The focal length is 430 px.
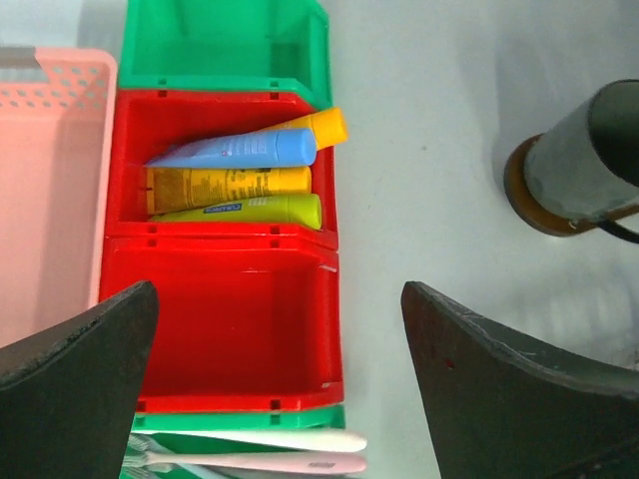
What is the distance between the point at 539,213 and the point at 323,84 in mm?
227

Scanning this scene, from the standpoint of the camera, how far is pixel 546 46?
0.491 meters

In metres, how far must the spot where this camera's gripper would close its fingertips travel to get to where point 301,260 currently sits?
0.191

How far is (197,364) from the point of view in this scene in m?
0.351

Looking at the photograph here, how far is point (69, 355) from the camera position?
85 mm

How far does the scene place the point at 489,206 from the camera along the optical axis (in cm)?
43.1

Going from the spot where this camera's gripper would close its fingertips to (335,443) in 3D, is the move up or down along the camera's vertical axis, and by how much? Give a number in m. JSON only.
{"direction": "down", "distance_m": 0.124}

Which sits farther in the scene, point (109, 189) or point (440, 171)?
point (440, 171)

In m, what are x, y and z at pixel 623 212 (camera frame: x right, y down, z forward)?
(0.265, -0.024, 0.397)

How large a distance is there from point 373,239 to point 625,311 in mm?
244

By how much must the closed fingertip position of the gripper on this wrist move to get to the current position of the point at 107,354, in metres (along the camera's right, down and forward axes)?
(-0.039, 0.010, -0.045)

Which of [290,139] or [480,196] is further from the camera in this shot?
[480,196]

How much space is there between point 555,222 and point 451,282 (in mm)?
106

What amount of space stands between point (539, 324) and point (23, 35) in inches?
22.69

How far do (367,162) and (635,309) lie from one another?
0.935 ft

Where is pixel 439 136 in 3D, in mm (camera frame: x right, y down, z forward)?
(120, -104, 444)

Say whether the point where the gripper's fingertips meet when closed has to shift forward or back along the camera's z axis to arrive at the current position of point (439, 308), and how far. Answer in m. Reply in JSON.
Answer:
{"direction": "back", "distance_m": 0.030}

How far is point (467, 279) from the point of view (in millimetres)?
409

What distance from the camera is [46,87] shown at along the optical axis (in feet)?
1.132

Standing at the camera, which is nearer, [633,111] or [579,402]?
[579,402]

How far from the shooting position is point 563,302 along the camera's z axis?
416 millimetres

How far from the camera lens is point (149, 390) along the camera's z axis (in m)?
0.339

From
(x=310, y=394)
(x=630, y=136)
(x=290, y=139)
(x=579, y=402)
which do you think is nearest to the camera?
(x=579, y=402)

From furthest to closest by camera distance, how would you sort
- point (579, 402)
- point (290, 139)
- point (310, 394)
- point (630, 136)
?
point (630, 136) → point (290, 139) → point (310, 394) → point (579, 402)

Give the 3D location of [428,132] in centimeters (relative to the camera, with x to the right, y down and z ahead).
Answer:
(10.9, -10.8, 44.3)

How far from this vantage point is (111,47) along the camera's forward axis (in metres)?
0.419
